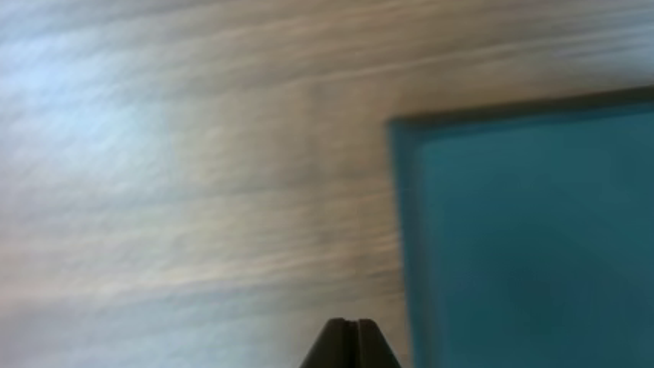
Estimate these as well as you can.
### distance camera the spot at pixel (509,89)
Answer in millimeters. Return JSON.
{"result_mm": 249}

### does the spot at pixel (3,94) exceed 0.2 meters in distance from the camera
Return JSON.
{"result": true}

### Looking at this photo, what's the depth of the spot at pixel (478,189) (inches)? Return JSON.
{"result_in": 7.0}

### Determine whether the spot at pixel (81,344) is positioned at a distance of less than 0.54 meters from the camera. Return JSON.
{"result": true}

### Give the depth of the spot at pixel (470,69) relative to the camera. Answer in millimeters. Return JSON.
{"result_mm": 248}

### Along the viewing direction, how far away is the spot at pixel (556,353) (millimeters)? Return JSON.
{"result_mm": 190}

